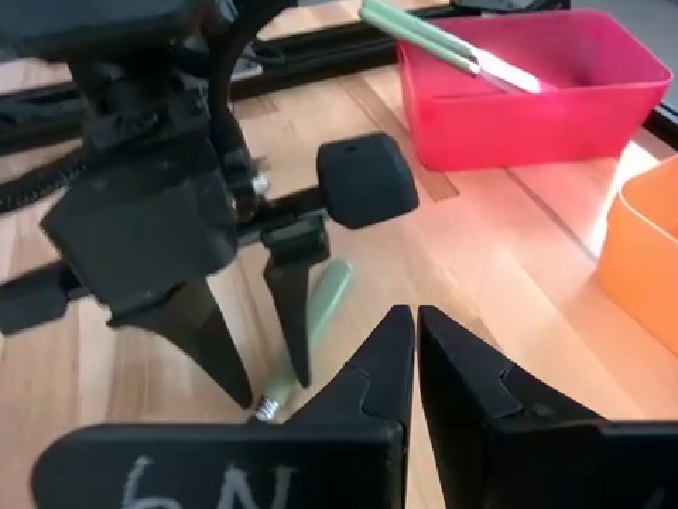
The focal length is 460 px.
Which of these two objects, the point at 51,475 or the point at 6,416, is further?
the point at 6,416

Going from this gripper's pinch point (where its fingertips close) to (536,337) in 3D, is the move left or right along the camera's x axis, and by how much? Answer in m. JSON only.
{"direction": "right", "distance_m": 0.091}

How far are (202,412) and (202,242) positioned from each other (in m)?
0.13

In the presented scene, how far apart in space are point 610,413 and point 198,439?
24.5cm

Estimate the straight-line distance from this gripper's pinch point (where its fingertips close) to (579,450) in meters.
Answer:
0.07

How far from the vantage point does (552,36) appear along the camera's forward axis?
384 mm

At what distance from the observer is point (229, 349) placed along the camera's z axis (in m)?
0.23

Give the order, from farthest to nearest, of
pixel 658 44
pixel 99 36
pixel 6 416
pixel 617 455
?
pixel 658 44
pixel 6 416
pixel 99 36
pixel 617 455

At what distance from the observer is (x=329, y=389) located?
0.07 m

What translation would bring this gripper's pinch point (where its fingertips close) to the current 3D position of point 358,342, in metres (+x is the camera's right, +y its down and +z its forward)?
(-0.009, 0.032, 0.153)

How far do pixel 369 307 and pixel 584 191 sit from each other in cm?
18.7

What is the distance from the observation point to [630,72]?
13.26 inches

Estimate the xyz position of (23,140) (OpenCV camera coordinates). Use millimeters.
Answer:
(-263, -95, 405)

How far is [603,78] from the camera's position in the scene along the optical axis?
1.217 ft

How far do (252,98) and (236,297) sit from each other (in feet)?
0.76

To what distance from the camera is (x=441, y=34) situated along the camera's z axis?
360mm

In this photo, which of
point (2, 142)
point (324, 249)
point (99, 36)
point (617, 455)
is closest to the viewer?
point (617, 455)

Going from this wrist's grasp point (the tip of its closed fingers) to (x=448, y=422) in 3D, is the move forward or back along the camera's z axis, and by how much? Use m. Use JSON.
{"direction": "back", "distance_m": 0.029}

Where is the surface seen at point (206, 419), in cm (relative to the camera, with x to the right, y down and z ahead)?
(-6.6, 8.3, 24.0)

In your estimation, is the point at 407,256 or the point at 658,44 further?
the point at 658,44

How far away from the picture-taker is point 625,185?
231 millimetres

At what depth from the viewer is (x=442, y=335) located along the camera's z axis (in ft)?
0.29

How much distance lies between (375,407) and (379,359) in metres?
0.01

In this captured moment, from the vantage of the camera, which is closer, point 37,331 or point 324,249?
point 324,249

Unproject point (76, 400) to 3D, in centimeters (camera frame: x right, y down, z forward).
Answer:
(-13.7, 7.7, 25.3)

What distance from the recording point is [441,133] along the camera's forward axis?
0.32 metres
